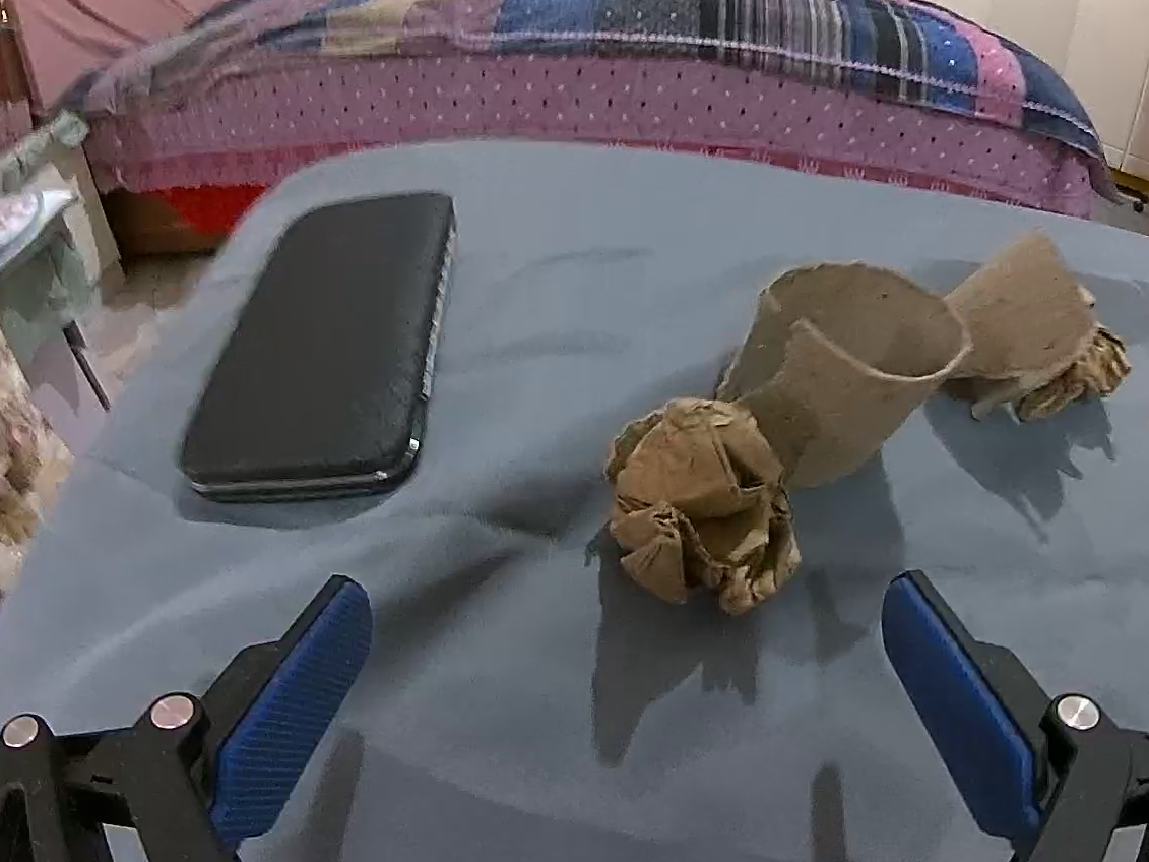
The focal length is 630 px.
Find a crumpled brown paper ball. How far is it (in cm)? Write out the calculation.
Pixel: (705, 517)
Edges: (675, 400), (714, 593)
Size in pixels = sqrt((714 - 675)^2 + (593 - 400)^2) = 197 px
Actual size ≈ 4.3 cm
Depth = focal length * actual size / size in pixels = 630 * 4.3 / 197 = 13.8 cm
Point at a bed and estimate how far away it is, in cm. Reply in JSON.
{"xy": [573, 55], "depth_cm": 83.5}
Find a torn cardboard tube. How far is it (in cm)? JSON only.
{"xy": [847, 380], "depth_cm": 13.2}
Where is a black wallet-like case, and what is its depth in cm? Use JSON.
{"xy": [329, 350], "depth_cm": 18.8}
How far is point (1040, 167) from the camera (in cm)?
79.9
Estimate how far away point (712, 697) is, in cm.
12.8
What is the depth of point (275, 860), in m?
0.091
